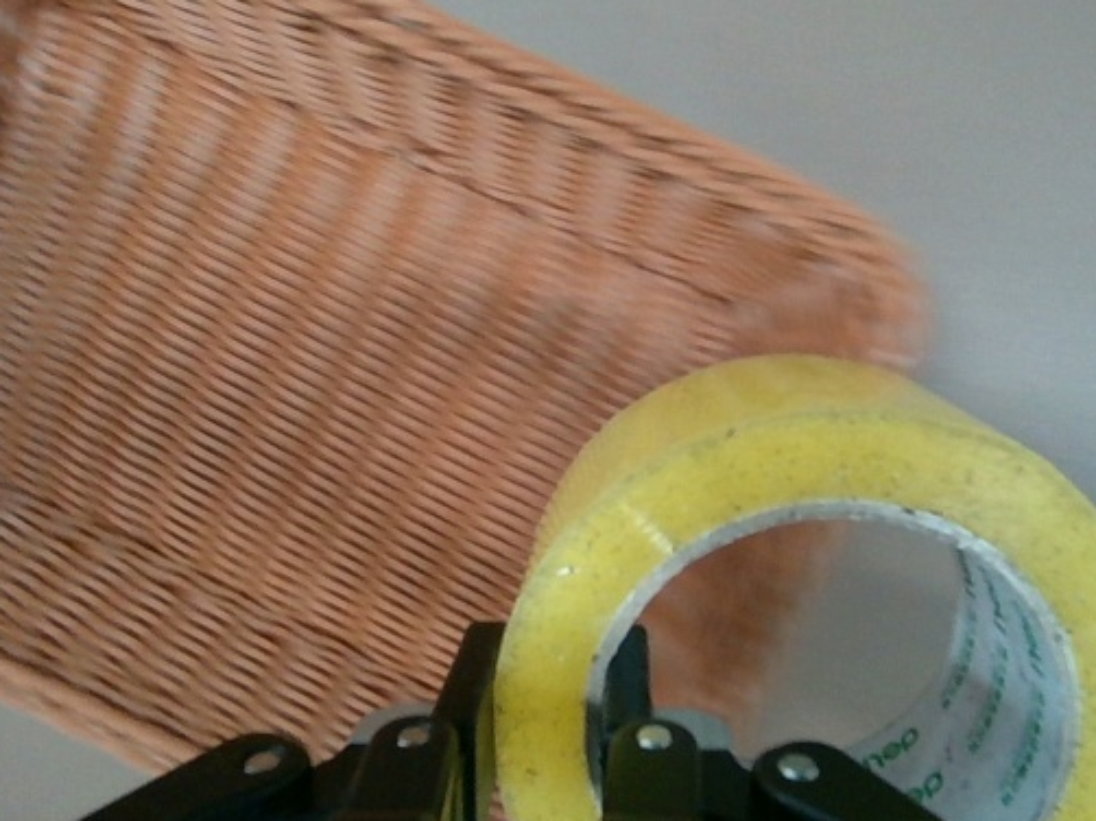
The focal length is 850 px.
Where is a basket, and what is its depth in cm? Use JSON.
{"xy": [287, 271], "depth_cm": 30.2}
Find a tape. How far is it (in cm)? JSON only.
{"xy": [1040, 736], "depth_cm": 13.9}
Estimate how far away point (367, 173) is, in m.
0.297
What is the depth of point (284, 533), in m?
0.312
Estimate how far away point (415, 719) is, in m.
0.124
